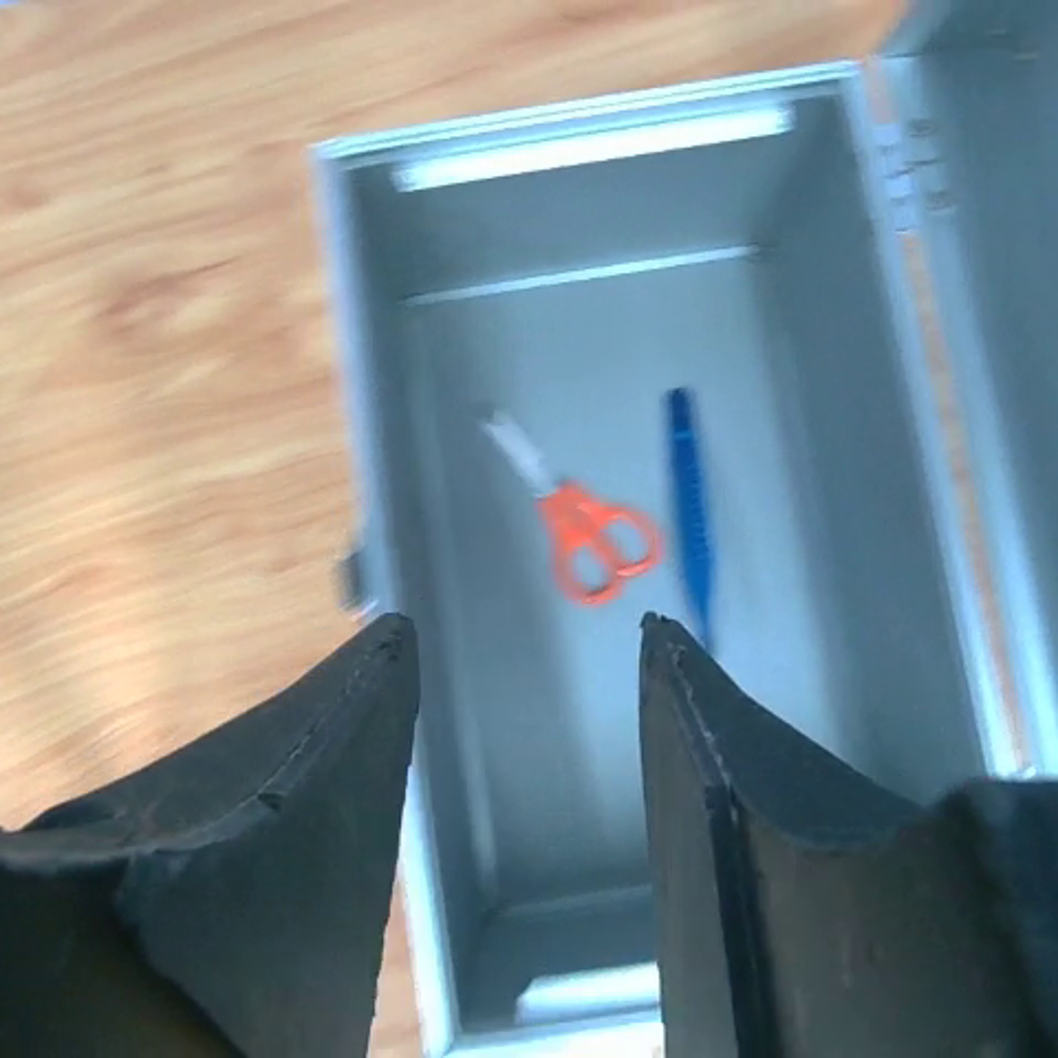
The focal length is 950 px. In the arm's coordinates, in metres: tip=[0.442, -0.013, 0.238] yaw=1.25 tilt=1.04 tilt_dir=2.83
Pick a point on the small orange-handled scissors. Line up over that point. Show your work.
Small orange-handled scissors: at (580, 519)
Where the gripper would land: (552, 663)
Gap right in the image ~ 0.011 m
Gap up in the image ~ 0.056 m
Image right, in the arm's axes = (cos(yaw), sin(yaw)) = (cos(1.25), sin(1.25)) = (0.315, 0.949)
Image up, in the arm's axes = (-sin(yaw), cos(yaw)) = (-0.949, 0.315)
Move = gap right * image right + gap up * image up = 0.011 * (0.315, 0.949) + 0.056 * (-0.949, 0.315) = (-0.050, 0.028) m
Target = tip + move = (0.442, -0.013) + (-0.050, 0.028) = (0.392, 0.015) m
Distance to move = sqrt((-0.050)**2 + 0.028**2) = 0.057 m
Lined up already (within 0.02 m)? 0.057 >= 0.02, so no
